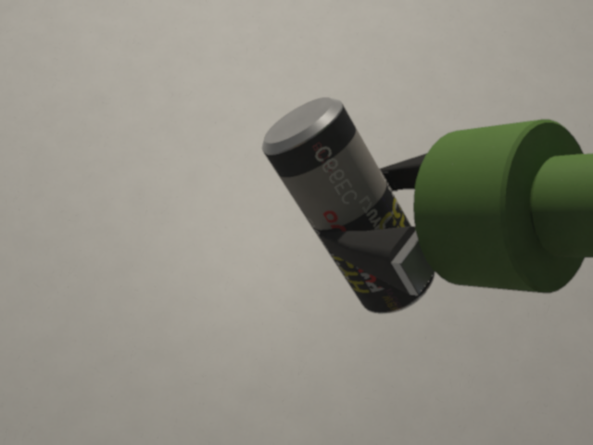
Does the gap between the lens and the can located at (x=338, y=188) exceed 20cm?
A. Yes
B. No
A
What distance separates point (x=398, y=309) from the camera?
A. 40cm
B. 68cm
A
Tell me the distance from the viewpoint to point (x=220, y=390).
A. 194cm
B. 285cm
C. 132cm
C
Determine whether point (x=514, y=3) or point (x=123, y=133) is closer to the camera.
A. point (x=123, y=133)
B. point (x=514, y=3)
A
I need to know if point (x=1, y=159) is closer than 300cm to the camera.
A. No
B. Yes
B
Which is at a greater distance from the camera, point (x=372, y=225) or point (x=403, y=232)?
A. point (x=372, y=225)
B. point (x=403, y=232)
A
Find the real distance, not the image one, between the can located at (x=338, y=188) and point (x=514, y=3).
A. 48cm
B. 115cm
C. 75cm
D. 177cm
D
